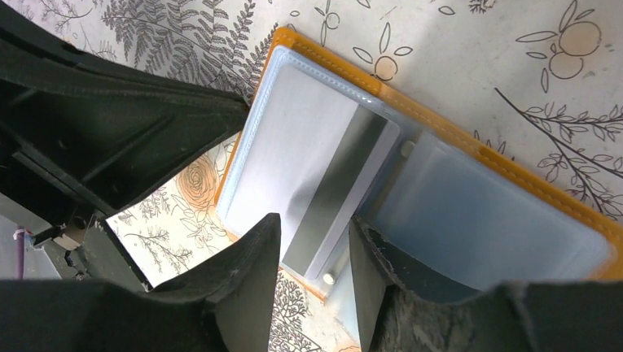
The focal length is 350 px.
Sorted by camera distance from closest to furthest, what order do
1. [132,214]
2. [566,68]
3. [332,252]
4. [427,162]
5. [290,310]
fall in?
[566,68] → [427,162] → [332,252] → [290,310] → [132,214]

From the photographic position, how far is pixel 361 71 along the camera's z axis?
14.2 centimetres

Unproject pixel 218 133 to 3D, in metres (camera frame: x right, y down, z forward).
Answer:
(-0.045, -0.021, 0.172)

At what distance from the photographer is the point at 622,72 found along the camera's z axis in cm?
9.7

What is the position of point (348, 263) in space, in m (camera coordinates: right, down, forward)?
(0.017, 0.040, 0.161)

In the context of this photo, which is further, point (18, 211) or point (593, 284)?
point (18, 211)

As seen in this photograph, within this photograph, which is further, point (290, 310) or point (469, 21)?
point (290, 310)

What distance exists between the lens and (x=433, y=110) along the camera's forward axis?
0.423 feet

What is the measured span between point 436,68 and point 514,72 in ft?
0.083

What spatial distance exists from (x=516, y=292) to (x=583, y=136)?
0.325 feet

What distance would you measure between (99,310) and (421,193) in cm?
11.8

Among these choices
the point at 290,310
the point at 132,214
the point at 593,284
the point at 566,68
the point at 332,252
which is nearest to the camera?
the point at 593,284

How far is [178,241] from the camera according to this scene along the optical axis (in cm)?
24.0

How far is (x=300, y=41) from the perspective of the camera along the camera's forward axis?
155 millimetres

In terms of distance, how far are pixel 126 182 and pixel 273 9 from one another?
107mm

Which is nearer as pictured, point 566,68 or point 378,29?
point 566,68

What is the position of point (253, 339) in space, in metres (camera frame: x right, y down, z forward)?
(-0.015, 0.042, 0.089)

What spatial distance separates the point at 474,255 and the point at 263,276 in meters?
0.076

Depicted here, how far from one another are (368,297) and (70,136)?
141 mm

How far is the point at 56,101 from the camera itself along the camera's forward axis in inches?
5.64

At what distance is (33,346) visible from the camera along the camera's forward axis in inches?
1.18

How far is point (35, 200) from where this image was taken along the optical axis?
5.77 inches

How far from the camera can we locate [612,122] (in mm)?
100
